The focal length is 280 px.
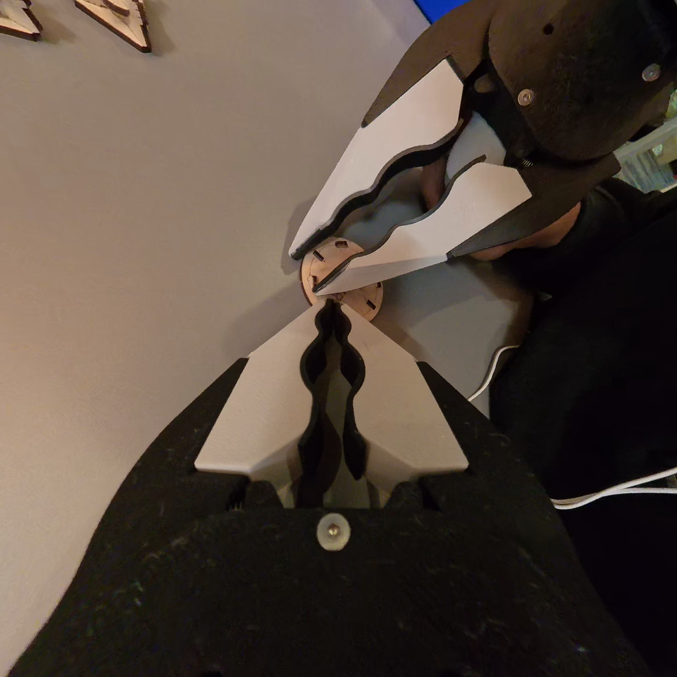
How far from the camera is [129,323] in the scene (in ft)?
0.358

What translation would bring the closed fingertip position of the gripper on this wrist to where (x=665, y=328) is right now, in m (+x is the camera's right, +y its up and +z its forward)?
(0.178, -0.009, 0.002)

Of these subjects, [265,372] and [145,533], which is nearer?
[145,533]

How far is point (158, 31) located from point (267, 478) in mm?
208

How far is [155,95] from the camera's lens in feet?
0.431

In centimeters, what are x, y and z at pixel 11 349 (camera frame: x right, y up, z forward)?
(-10.6, -0.4, 9.2)

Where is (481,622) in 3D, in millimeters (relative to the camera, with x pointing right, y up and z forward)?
(20, -41, 41)

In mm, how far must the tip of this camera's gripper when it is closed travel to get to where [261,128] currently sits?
110

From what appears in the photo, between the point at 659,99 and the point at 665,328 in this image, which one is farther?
the point at 665,328

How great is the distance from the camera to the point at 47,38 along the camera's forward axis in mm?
114

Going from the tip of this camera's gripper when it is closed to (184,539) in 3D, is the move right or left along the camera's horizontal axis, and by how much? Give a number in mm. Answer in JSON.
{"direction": "left", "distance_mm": 27}

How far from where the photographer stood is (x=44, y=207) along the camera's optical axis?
0.103 metres

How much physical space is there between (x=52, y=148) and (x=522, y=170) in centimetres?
18.5

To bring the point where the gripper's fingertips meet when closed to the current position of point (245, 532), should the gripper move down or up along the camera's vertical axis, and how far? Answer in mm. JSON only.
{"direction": "down", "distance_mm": 48}

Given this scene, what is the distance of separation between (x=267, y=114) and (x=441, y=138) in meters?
0.102

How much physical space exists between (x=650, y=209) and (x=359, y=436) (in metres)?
0.278

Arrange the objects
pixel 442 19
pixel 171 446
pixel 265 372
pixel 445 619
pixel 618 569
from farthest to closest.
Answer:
pixel 618 569, pixel 442 19, pixel 265 372, pixel 171 446, pixel 445 619

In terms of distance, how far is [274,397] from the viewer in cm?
8.3

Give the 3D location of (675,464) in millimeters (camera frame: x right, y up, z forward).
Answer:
(152, -57, 128)

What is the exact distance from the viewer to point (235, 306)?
13.0cm

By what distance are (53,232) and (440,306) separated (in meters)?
0.201

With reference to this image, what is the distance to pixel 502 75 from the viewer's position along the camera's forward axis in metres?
0.110

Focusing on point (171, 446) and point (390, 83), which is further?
point (390, 83)

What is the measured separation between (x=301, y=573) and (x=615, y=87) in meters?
0.180

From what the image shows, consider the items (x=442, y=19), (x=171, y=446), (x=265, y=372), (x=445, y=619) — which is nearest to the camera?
(x=445, y=619)

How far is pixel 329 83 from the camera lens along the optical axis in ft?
0.624

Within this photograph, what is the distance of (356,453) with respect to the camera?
0.076 metres
